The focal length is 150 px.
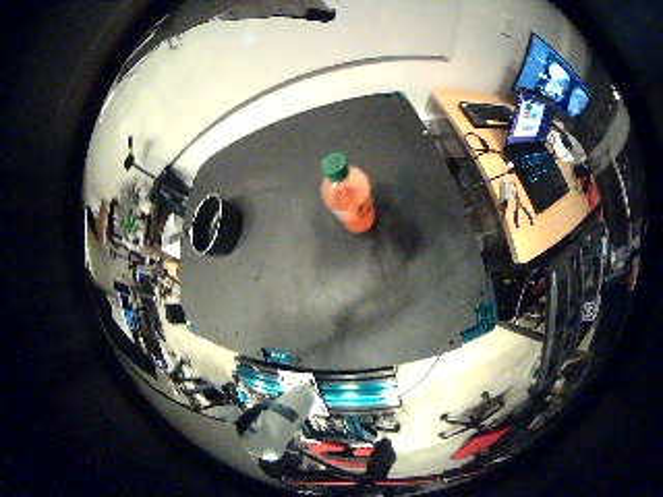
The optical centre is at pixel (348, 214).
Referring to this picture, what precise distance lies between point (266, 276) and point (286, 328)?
0.146 m

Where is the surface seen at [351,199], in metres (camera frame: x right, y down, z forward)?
(-0.015, -0.017, 0.211)

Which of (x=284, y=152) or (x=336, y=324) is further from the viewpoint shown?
(x=284, y=152)

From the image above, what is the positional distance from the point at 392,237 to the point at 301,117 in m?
0.612

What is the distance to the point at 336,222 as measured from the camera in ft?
1.273

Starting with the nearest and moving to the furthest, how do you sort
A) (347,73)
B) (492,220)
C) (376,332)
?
(376,332)
(347,73)
(492,220)

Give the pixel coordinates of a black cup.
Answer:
(214,224)

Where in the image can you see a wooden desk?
(539, 222)

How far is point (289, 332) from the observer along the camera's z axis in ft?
0.993

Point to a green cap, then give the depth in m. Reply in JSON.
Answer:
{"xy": [334, 162], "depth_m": 0.176}

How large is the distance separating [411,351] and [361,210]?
0.324 m

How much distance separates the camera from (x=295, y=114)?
596 millimetres

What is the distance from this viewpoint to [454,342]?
0.813ft

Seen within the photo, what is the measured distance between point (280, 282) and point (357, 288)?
0.200m

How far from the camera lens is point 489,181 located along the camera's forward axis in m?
0.379

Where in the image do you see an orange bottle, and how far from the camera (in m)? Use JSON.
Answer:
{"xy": [349, 195], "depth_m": 0.207}

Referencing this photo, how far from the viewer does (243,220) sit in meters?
0.435

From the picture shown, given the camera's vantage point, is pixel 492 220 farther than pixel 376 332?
Yes

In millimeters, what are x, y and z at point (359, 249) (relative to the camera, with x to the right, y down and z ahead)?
(-6, 86, 356)

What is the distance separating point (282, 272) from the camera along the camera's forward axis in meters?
0.360

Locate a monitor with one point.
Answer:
[556, 73]

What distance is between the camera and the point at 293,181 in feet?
1.499

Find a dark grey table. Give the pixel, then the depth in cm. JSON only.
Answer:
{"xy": [311, 280], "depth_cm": 34.5}
